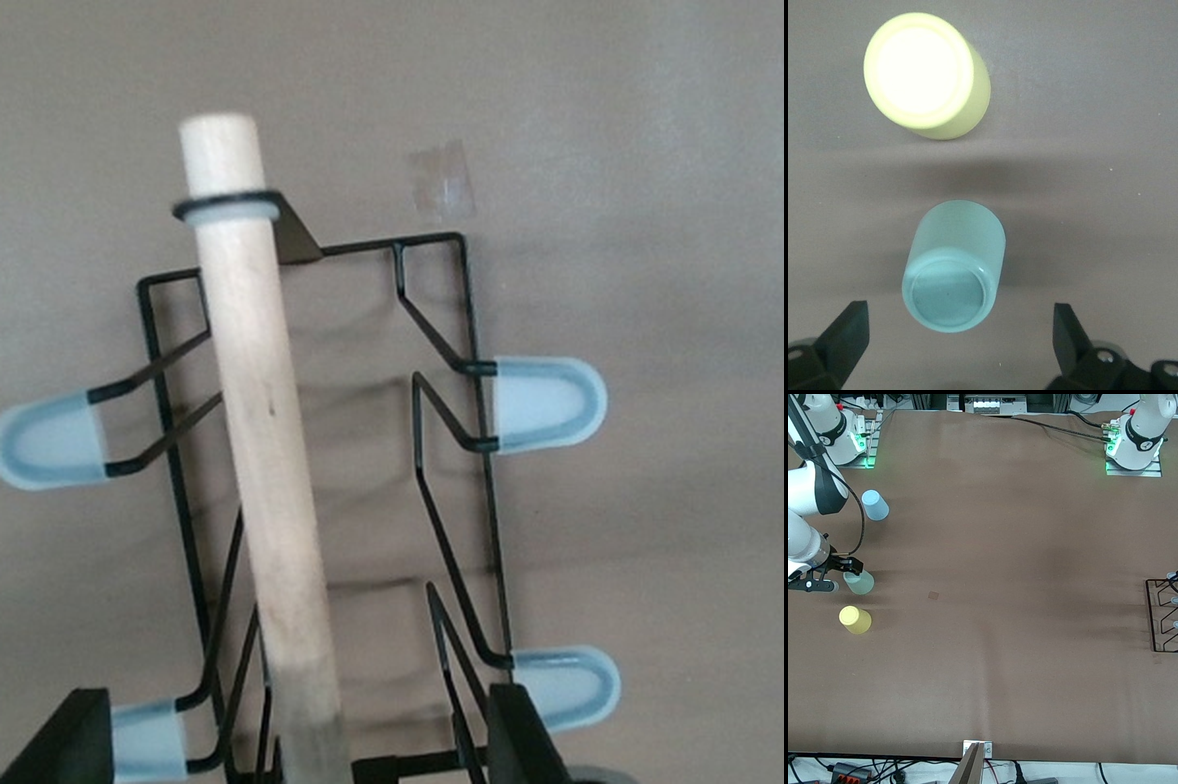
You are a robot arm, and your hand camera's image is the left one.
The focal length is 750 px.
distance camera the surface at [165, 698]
32.6 cm
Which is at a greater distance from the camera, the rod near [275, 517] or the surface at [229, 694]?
the surface at [229, 694]
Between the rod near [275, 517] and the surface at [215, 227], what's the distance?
5.4 cm
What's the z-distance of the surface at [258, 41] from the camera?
29.5 cm
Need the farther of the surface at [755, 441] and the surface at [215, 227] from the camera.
the surface at [755, 441]
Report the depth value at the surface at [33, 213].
29.9 cm
